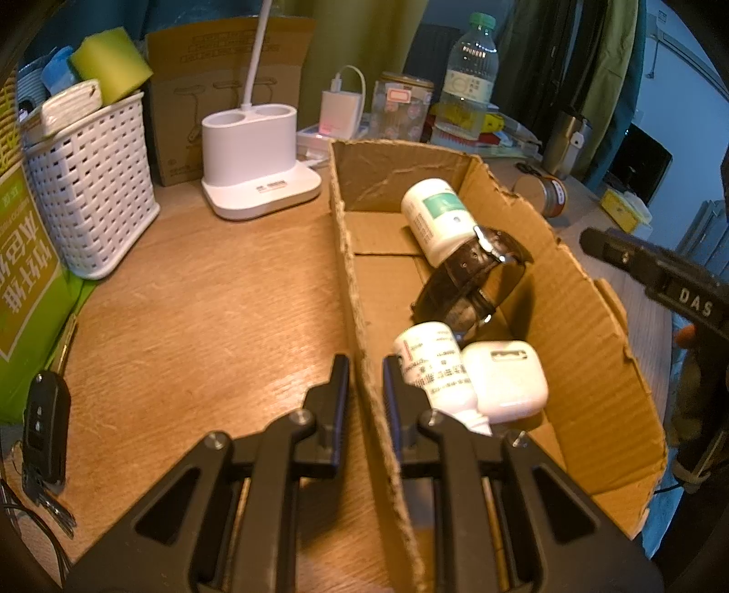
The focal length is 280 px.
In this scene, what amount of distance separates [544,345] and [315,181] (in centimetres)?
22.5

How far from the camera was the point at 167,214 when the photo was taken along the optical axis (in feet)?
0.665

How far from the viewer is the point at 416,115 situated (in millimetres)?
256

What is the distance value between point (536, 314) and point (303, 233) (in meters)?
0.174

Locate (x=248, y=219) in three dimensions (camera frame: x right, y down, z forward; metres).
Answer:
(-0.091, -0.062, 0.209)

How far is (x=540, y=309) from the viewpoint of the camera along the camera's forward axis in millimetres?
149

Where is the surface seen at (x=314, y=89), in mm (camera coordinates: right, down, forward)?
(-68, -300, 322)

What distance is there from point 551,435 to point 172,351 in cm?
22.6

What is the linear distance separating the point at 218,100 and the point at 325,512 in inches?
12.90

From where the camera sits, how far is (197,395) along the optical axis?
4.59 inches

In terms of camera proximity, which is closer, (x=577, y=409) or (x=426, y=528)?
(x=426, y=528)

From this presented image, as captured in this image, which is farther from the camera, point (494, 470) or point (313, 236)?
point (313, 236)

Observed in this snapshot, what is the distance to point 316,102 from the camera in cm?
33.9

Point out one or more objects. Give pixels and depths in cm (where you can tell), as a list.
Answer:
- green-labelled white bottle [435, 215]: 17.3 cm
- torn cardboard box [588, 319]: 11.4 cm
- small white bottle [433, 365]: 11.3 cm
- white basket [96, 192]
- brown-strapped watch [474, 278]: 12.2 cm
- car key [43, 424]

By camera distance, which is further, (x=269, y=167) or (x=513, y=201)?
(x=269, y=167)

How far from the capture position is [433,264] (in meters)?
0.181

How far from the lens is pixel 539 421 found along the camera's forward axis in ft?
0.426

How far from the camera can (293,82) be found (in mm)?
224
